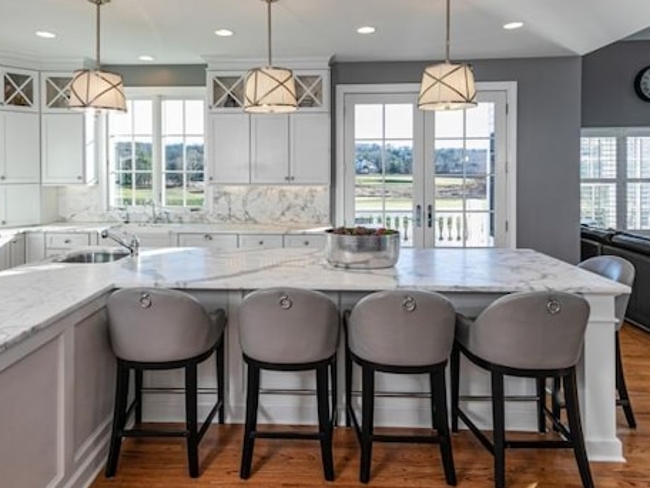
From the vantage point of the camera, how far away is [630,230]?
8083 millimetres

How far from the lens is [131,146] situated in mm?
5934

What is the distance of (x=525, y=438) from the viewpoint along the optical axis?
3.01m

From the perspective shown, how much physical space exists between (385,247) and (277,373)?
2.90ft

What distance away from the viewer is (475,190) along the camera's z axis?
583 cm

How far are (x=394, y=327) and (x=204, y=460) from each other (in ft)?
3.63

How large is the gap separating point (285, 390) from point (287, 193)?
3.14 metres

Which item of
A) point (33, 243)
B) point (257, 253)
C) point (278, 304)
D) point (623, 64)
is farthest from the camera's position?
point (623, 64)

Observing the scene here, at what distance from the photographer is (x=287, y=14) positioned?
4316mm

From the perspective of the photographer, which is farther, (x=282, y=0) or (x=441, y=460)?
(x=282, y=0)

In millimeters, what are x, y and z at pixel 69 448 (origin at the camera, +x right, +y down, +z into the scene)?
(-1019, 815, 2209)

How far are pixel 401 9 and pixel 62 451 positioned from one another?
12.0 ft

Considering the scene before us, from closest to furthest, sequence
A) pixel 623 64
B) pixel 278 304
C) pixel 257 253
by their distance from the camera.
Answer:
pixel 278 304
pixel 257 253
pixel 623 64

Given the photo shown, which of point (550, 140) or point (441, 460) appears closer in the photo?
point (441, 460)

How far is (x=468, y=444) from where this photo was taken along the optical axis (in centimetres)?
291

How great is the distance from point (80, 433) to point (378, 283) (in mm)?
1475

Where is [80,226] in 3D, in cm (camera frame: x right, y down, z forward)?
(-243, -18, 558)

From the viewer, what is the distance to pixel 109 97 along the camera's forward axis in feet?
11.2

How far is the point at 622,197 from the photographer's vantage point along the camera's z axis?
8160mm

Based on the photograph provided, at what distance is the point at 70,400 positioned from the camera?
7.24 feet

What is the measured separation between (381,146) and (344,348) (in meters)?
3.18

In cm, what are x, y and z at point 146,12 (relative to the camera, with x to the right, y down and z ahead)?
(-132, -170, 421)

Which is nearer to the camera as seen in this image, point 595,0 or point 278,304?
point 278,304
